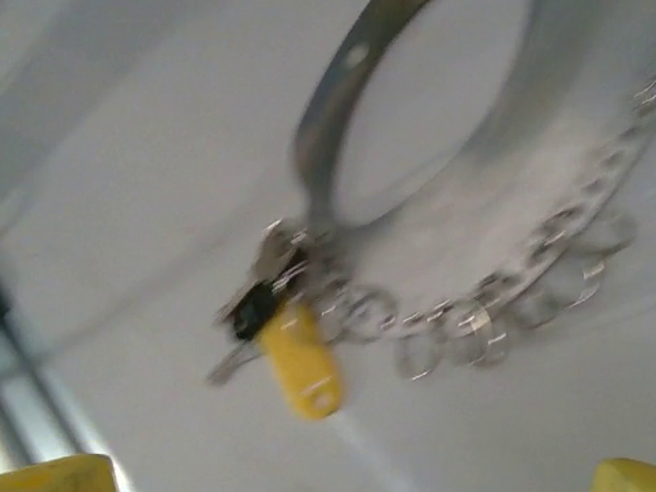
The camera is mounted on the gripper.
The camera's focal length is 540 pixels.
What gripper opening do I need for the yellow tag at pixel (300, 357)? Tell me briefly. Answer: roughly 0.9 inches
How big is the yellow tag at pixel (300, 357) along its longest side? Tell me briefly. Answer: Around 1.7 inches, longest side.
